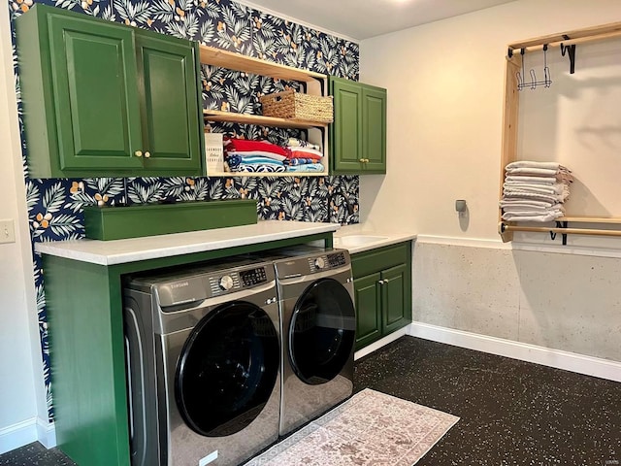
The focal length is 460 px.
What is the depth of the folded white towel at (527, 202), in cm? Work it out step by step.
Endpoints: (500, 202), (555, 203)
Actual size ≈ 36.2 cm
Size in pixels = √((555 - 500)² + (203 - 202)²) = 55 px
Depth = focal length × actual size / size in pixels = 460 × 36.2 / 55 = 302.8 cm
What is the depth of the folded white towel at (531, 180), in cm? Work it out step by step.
Endpoints: (504, 179), (558, 180)
Actual size ≈ 35.0 cm
Size in pixels = √((558 - 504)² + (180 - 179)²) = 54 px
Depth = focal length × actual size / size in pixels = 460 × 35.0 / 54 = 298.1 cm
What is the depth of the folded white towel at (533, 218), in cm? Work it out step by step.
Endpoints: (503, 218), (562, 216)
Actual size ≈ 38.4 cm
Size in pixels = √((562 - 503)² + (218 - 216)²) = 59 px
Depth = focal length × actual size / size in pixels = 460 × 38.4 / 59 = 299.4 cm
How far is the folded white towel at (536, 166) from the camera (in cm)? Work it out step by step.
Endpoints: (505, 167), (565, 166)
Actual size ≈ 38.9 cm
Size in pixels = √((565 - 505)² + (167 - 166)²) = 60 px
Depth = focal length × actual size / size in pixels = 460 × 38.9 / 60 = 298.2 cm
